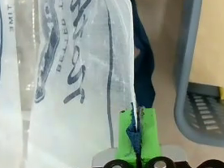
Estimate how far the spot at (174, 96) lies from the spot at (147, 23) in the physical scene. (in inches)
about 3.6 in

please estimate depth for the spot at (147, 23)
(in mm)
about 336 mm

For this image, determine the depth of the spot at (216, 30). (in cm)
about 27.5 cm

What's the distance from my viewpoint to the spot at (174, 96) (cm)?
about 34.5 cm

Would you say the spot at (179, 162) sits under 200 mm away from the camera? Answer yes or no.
yes

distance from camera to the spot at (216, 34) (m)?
about 0.276 m

